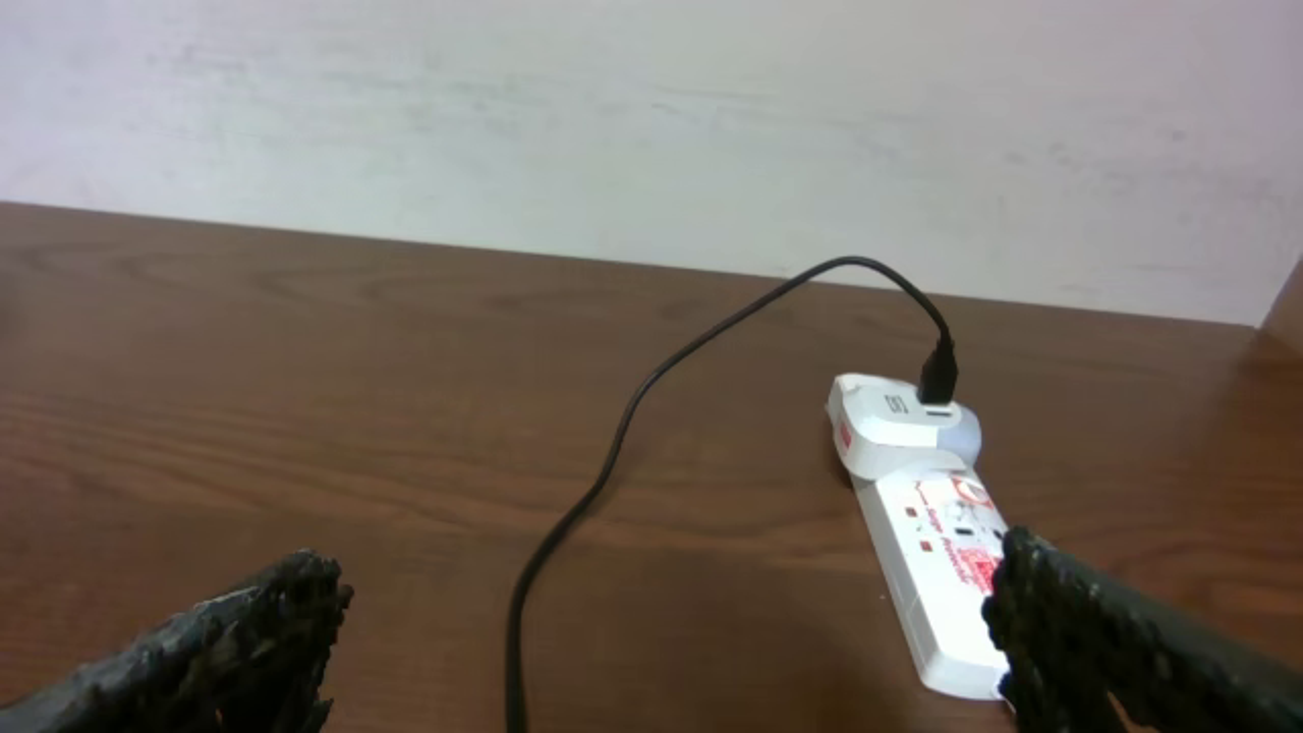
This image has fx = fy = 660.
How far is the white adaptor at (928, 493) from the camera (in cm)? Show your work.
Real span ≈ 15.1 cm
Edge pixels: (887, 378), (997, 683)
Span in pixels = √((997 - 887)² + (683 - 378)²) = 324 px
Depth = focal length × real span / span in pixels = 660 × 15.1 / 324 = 30.8 cm
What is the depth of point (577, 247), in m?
0.615
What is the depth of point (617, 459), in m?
0.375
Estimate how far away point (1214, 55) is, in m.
0.510
